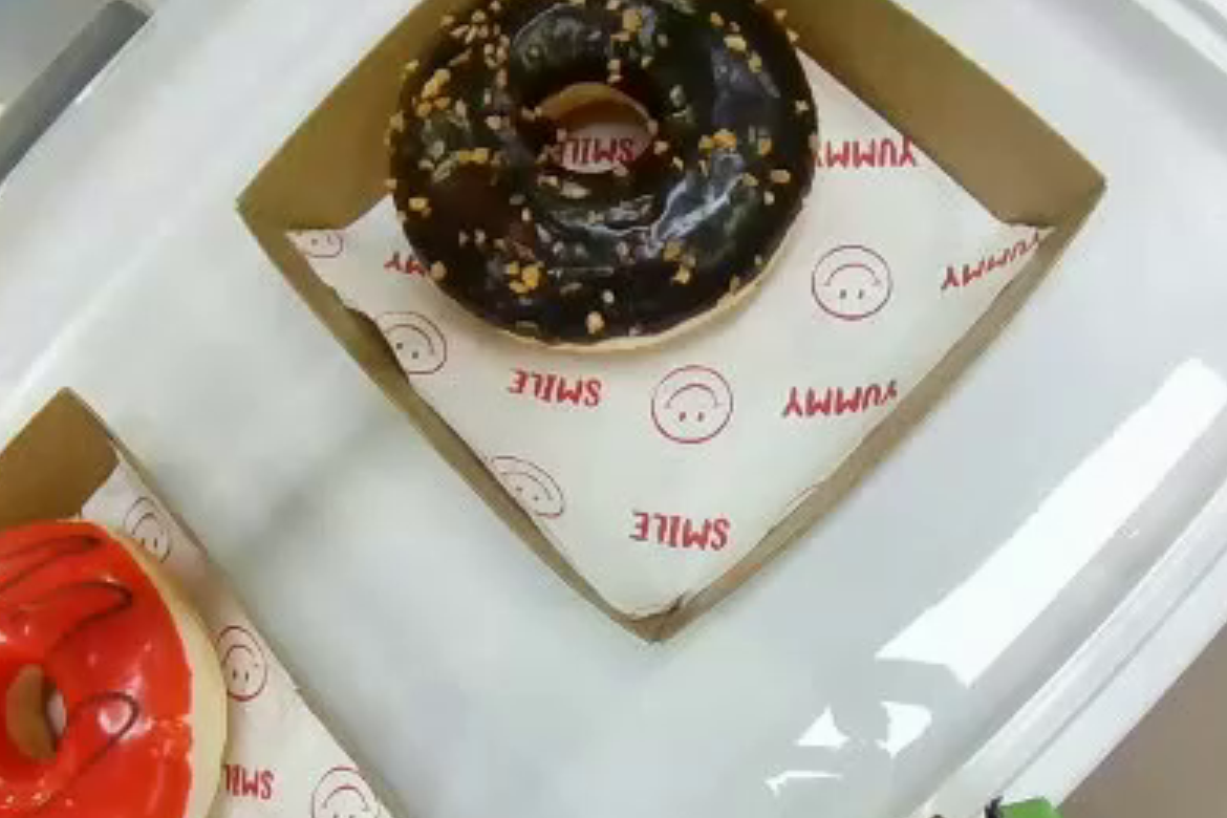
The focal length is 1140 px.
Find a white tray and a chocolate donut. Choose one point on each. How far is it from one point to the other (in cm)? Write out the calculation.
White tray: pixel (640, 816), depth ≈ 23.9 cm
Chocolate donut: pixel (555, 253), depth ≈ 23.6 cm
Offset in the image plane ≈ 12.1 cm
Depth offset = 23.9 − 23.6 = 0.3 cm
Distance = √(offset in the image plane² + depth offset²) = √(12.1² + 0.3²) = 12.1 cm
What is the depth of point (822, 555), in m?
0.237
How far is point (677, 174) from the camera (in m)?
0.235
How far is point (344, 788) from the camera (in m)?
0.246
